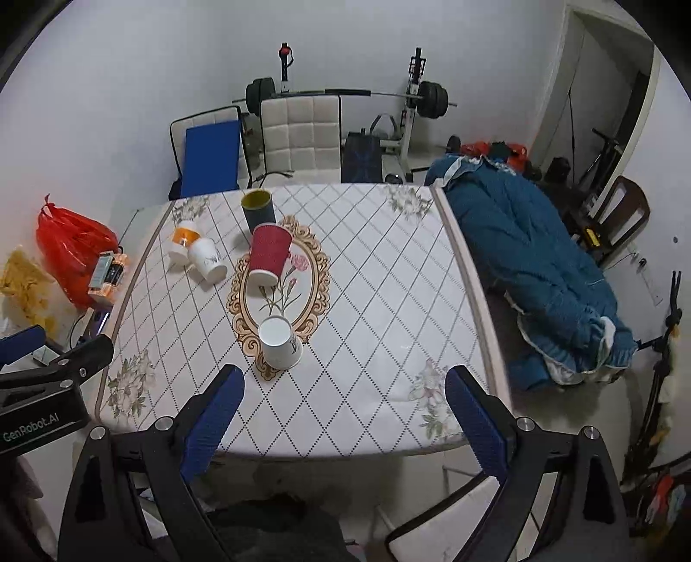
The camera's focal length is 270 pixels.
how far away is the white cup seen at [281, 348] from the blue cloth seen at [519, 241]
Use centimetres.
131.2 cm.
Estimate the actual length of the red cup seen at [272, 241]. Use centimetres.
13.3 cm.
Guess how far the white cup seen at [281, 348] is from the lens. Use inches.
15.9 in.
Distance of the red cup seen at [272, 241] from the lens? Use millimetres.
532 mm.
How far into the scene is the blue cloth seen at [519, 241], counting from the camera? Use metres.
1.151 m.
